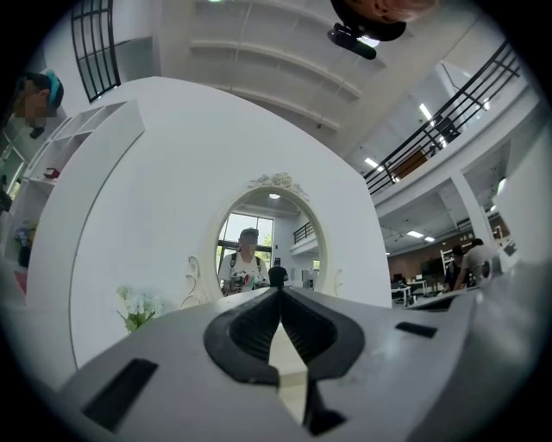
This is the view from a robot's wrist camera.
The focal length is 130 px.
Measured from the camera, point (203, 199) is 19 in away.
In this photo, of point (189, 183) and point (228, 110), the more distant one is point (228, 110).
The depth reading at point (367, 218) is 35 in.
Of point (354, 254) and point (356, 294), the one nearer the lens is point (356, 294).
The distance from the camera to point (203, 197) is 19 in.
